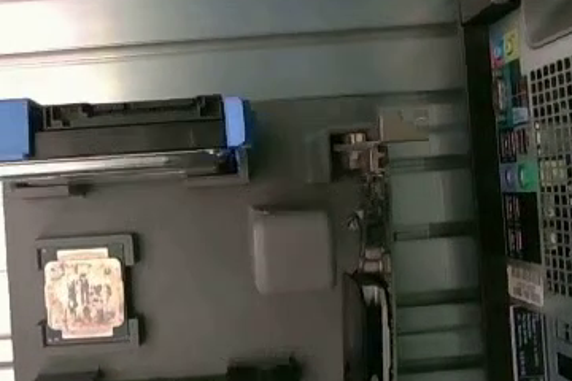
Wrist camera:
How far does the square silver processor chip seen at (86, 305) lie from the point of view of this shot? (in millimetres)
Around 346 mm
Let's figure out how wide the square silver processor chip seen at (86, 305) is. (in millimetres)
Around 43 mm
